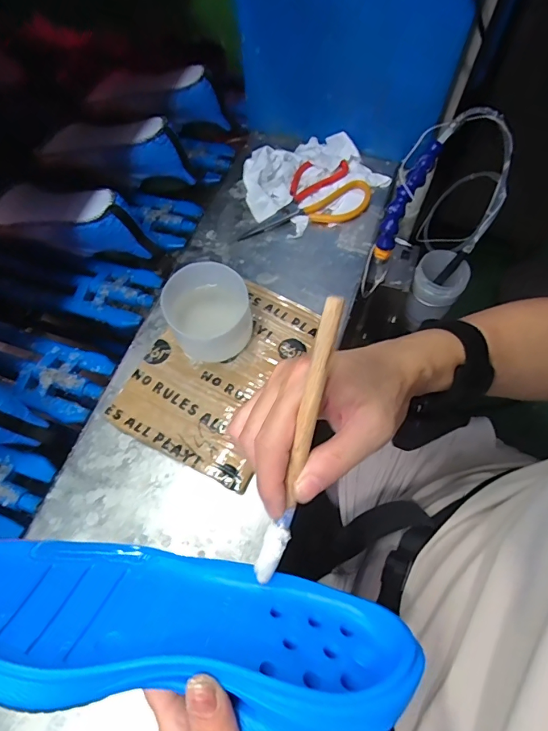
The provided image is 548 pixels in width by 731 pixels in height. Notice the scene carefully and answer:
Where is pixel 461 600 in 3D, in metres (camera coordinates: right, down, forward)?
(0.130, 0.163, 0.299)

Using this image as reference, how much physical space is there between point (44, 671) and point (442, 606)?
10.09 inches

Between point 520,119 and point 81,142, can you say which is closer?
point 81,142

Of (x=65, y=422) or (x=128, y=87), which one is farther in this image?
(x=128, y=87)

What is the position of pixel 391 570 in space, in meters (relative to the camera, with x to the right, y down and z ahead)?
(0.100, 0.175, 0.368)

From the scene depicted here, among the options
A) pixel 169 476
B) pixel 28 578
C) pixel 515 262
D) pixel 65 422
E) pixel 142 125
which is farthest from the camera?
pixel 515 262

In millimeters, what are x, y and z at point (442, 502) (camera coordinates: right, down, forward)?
(158, 128, 405)

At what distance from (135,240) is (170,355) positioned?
7.24 inches

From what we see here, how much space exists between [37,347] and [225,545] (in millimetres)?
370

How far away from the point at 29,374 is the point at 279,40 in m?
0.561

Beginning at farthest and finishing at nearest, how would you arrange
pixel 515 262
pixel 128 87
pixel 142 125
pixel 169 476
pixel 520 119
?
pixel 515 262 > pixel 520 119 > pixel 128 87 > pixel 142 125 > pixel 169 476

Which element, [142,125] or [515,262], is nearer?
[142,125]

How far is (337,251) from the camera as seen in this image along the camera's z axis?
23.61 inches

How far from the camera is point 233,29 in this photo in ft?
2.001

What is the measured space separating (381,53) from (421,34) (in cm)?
6.4

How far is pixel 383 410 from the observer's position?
25.4 centimetres

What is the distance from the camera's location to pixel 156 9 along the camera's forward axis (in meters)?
0.644

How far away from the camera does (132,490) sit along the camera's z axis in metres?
0.450

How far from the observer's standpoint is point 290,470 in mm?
249

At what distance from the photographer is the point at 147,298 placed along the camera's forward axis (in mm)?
595

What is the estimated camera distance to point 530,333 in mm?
330

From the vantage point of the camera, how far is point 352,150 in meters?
0.662

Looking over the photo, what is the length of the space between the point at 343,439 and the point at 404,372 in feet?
0.227
